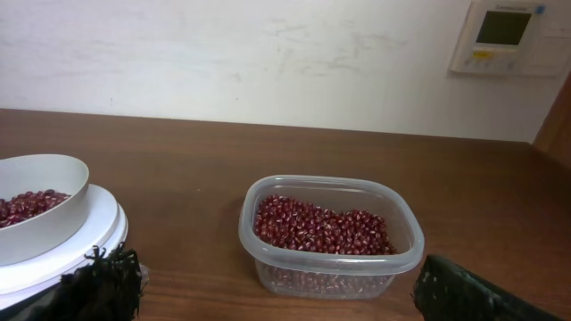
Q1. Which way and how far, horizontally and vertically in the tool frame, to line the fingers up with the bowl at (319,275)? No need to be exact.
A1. right: 1 in / down: 5 in

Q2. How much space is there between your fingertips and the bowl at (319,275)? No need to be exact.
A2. 6 in

